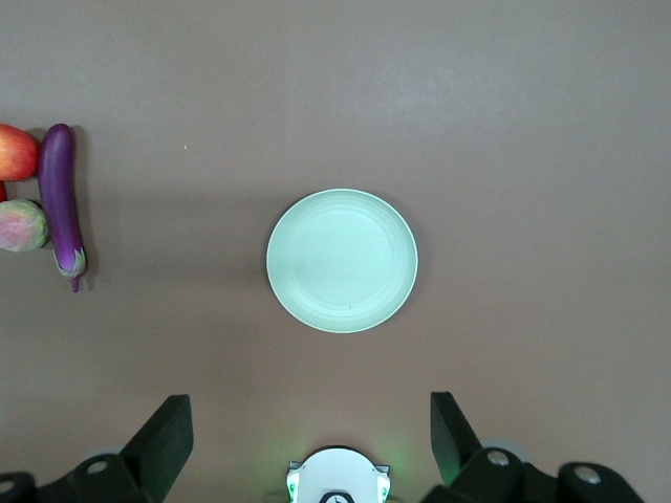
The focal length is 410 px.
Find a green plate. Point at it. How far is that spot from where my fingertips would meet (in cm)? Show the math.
Where the fingertips would meet: at (311, 400), depth ≈ 16.4 cm
Green plate: at (341, 261), depth ≈ 62.3 cm
Ahead = object depth - fingertip depth = 62.3 - 16.4 = 45.9 cm
Right of the fingertips ≈ 1.6 cm
Down from the fingertips ≈ -4.7 cm
Straight-line distance = √(ahead² + right² + down²) = √(45.9² + 1.6² + (-4.7)²) = 46.2 cm
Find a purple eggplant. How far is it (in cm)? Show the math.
Location: (57, 151)
Edge pixels: (53, 126), (66, 277)
Apparent size = √((66 - 53)² + (277 - 126)²) = 152 px
Real size ≈ 22.1 cm
Distance from the camera = focal length · real size / apparent size = 410 · 22.1 / 152 = 59.6 cm
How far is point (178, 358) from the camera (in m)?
0.689
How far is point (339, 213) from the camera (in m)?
0.604
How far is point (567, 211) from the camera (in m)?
0.598
